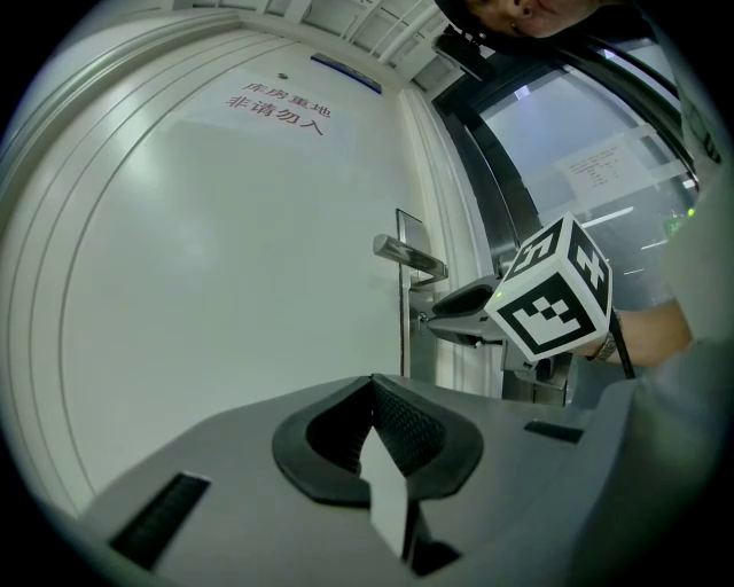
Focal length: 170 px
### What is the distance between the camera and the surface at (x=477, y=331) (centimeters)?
14.4 cm.

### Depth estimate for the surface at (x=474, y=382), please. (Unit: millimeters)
265 mm.

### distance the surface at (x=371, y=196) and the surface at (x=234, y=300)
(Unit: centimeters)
24.7 cm.

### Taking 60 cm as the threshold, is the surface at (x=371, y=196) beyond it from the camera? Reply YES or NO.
NO.

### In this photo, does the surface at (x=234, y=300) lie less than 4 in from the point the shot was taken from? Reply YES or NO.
NO.

